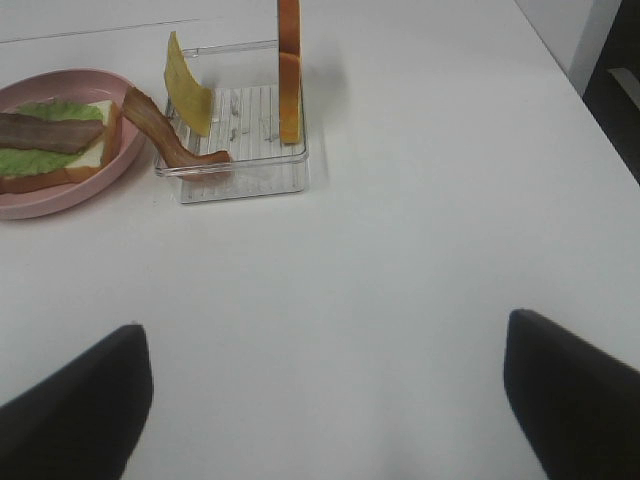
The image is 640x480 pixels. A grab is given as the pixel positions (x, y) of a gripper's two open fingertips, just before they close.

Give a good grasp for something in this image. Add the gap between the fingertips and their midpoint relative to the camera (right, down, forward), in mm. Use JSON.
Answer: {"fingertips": [[230, 198], [232, 143]], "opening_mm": 75, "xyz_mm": [-84, -49, 474]}

